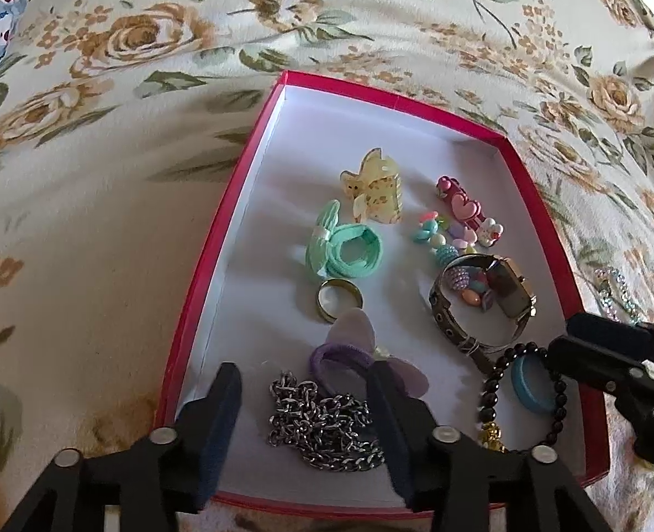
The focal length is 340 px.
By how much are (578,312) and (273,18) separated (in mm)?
450

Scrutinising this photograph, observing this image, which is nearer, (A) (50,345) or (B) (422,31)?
(A) (50,345)

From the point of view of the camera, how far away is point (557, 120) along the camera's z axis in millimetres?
402

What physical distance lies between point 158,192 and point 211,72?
0.198 meters

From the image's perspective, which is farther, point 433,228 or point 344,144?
point 344,144

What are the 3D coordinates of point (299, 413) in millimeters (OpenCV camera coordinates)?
(-10, 56, 119)

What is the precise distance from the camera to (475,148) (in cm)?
28.3

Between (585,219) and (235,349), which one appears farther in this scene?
(585,219)

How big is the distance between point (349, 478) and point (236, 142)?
0.215m

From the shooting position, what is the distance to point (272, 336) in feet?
0.480

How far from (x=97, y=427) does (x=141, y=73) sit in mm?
349

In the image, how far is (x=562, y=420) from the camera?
0.462ft

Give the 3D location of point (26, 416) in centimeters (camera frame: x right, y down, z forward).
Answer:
(-14.6, 7.2, 10.4)

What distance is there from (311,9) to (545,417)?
0.494m

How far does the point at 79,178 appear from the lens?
19.6cm

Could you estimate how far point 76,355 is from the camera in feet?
0.416

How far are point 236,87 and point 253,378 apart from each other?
27.7 cm

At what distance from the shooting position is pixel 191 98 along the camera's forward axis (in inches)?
10.55

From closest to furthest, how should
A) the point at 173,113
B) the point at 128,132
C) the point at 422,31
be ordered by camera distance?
the point at 128,132, the point at 173,113, the point at 422,31

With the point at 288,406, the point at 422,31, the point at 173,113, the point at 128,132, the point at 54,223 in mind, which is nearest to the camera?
the point at 288,406

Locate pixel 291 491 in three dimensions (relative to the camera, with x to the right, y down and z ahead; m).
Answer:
(-0.013, 0.087, 0.110)

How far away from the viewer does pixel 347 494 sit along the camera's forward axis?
11.4 centimetres

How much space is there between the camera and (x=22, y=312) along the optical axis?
0.137 metres
